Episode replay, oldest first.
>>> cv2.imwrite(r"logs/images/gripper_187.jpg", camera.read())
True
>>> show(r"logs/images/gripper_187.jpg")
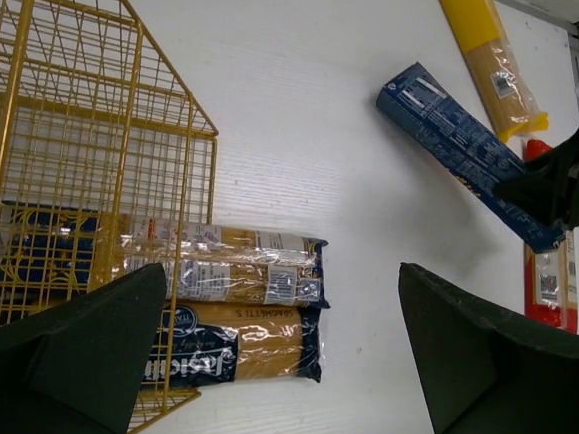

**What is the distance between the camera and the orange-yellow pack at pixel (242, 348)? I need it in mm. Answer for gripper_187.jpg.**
about 345 millimetres

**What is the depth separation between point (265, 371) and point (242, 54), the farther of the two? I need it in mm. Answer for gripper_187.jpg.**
about 86 millimetres

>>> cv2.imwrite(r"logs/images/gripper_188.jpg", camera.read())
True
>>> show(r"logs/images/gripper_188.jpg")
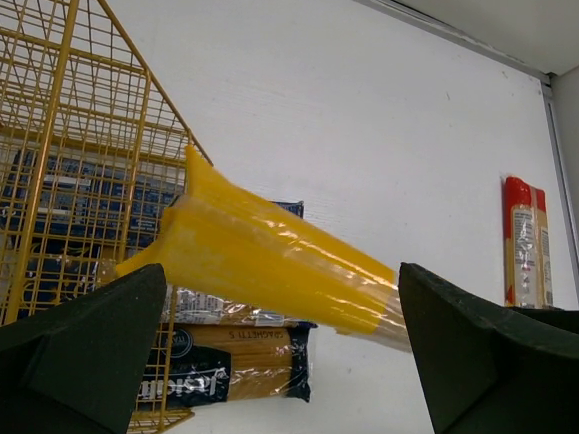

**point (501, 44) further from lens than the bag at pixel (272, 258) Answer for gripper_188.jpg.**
yes

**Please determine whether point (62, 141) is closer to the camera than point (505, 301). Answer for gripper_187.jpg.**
yes

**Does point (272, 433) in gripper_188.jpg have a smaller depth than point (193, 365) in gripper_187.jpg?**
no

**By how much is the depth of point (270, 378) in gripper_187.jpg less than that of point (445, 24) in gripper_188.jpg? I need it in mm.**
324 millimetres

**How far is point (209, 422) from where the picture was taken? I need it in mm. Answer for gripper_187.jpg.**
about 356 millimetres

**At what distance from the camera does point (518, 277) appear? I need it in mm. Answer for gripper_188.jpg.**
about 583 millimetres

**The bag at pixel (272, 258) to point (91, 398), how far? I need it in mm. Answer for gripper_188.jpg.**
about 119 millimetres

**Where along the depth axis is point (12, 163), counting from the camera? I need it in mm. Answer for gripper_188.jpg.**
about 357 millimetres

